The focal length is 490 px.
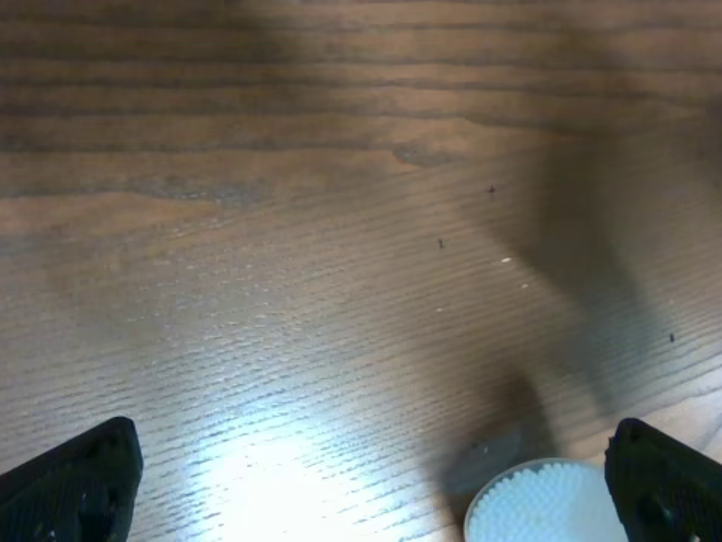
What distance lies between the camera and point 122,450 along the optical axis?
0.091 m

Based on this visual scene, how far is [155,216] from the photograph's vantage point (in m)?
0.191

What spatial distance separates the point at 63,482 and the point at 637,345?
0.296 meters

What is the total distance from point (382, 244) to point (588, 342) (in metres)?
0.137

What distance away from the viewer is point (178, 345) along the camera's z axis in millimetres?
196

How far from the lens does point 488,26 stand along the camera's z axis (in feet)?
0.781

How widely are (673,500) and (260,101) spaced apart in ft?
0.620

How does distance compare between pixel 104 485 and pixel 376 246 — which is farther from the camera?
pixel 376 246

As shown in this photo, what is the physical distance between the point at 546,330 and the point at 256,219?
0.163 m

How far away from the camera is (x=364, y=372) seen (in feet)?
0.735

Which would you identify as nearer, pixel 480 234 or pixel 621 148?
pixel 480 234

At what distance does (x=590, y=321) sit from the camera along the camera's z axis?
10.64 inches

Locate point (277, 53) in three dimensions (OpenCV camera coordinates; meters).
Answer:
(-0.035, -0.090, 0.204)

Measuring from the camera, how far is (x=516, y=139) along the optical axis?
0.810 ft

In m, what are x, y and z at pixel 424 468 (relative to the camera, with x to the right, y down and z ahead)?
(0.031, 0.097, 0.238)

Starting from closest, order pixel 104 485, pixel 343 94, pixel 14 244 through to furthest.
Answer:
pixel 104 485 < pixel 14 244 < pixel 343 94

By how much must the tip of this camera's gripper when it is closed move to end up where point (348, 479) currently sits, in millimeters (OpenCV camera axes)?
(-7, 62, 129)

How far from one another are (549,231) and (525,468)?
0.123 metres

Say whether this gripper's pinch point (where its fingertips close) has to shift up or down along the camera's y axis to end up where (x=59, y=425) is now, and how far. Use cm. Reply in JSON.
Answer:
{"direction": "down", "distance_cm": 2.4}

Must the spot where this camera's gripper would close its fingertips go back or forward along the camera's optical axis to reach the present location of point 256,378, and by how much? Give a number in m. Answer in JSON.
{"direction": "forward", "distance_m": 0.112}

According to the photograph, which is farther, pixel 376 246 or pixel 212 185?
pixel 376 246

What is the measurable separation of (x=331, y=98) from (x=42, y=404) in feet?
0.541

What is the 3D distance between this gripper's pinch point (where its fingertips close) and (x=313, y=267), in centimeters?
12.5

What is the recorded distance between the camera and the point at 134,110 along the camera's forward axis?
7.33 inches

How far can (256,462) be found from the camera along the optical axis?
209 mm

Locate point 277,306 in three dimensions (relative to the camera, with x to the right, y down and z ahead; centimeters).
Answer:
(-3.5, 1.5, 20.9)

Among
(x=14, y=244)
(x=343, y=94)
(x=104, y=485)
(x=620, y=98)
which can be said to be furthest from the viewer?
(x=620, y=98)
